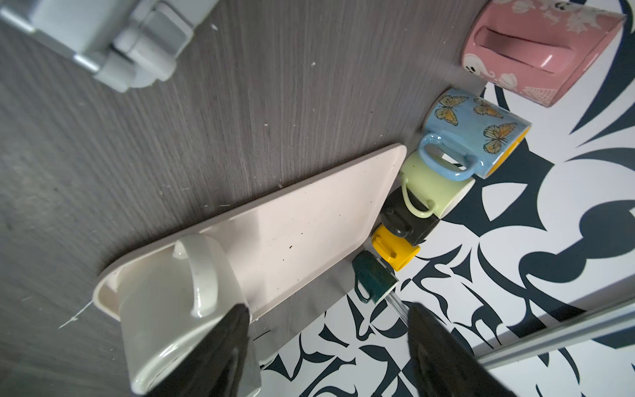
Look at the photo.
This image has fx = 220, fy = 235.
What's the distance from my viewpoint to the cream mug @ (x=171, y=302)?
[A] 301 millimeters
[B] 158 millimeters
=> B
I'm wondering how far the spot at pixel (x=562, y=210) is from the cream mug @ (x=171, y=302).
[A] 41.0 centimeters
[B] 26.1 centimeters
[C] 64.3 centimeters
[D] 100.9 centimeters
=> C
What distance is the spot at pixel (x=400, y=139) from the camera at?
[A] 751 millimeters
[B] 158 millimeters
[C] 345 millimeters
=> C
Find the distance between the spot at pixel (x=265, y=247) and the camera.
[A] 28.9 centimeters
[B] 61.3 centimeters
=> A
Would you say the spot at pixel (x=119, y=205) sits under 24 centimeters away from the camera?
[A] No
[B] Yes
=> B
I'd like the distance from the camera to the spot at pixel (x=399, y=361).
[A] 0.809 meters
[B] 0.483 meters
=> A
